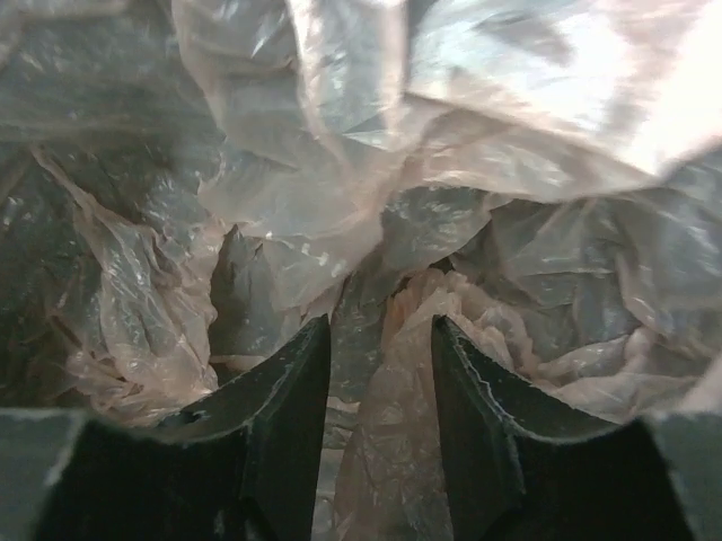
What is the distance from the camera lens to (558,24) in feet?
0.272

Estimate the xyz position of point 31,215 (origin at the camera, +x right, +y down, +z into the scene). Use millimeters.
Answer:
(-97, -16, 149)

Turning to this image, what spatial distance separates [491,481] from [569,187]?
0.062 metres

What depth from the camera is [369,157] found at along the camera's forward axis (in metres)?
0.103

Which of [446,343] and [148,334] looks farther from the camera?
[148,334]

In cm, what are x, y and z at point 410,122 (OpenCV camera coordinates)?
(1.0, -2.9, 9.7)

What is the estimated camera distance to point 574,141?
0.290ft

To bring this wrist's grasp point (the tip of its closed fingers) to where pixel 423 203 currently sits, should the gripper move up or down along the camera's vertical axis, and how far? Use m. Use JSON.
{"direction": "up", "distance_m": 0.038}

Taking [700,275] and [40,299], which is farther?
[40,299]

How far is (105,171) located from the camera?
0.152 m

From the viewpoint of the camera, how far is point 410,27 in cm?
8.7

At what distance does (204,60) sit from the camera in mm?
107

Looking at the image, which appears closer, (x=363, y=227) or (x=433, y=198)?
(x=363, y=227)

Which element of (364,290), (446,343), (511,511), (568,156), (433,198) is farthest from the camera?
(364,290)

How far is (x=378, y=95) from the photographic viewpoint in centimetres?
9.4

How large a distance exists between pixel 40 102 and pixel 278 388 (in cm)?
9.6

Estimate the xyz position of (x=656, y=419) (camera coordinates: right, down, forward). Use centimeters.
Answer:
(2.0, 1.0, 3.2)

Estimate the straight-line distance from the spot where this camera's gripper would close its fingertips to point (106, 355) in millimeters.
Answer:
89

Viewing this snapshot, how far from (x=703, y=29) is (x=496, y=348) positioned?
103 millimetres

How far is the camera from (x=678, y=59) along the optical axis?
0.264 ft

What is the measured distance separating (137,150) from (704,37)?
0.142 m

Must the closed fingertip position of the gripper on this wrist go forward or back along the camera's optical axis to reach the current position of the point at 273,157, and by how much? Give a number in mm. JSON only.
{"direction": "back", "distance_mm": 27}

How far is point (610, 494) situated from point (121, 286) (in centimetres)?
15.4

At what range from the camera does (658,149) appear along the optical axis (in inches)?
3.34

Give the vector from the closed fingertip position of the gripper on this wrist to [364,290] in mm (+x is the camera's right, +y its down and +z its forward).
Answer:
(-5, -10, 22)

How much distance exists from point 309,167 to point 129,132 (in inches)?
2.38

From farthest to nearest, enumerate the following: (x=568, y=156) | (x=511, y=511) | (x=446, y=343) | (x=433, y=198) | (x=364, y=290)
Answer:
(x=364, y=290) → (x=433, y=198) → (x=446, y=343) → (x=568, y=156) → (x=511, y=511)
